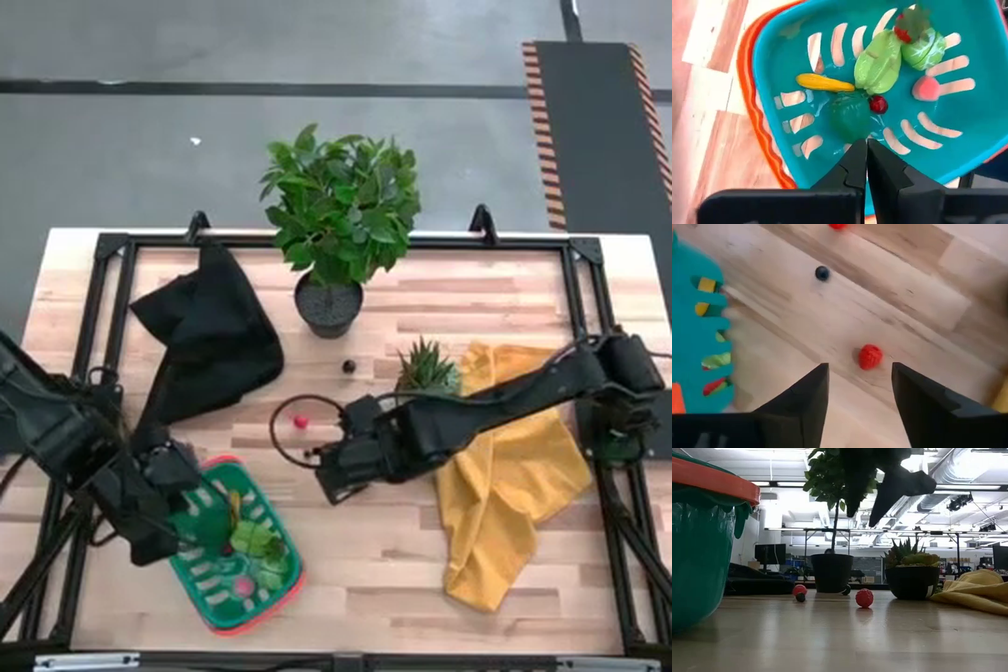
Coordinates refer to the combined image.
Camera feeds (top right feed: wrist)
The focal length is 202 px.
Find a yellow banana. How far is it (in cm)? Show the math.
Pixel: (825, 82)
Edges: (796, 80), (853, 86)
Size in the image = sqrt((853 - 796)^2 + (86 - 80)^2) = 57 px
Physical size ≈ 6.4 cm
Depth = focal length * physical size / size in the image = 202 * 6.4 / 57 = 22.7 cm
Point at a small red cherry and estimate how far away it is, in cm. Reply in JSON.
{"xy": [878, 104], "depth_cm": 23.2}
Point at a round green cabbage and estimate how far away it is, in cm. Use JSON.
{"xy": [924, 50], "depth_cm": 21.8}
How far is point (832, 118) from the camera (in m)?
0.21
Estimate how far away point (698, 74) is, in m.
0.21
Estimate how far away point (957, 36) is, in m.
0.22
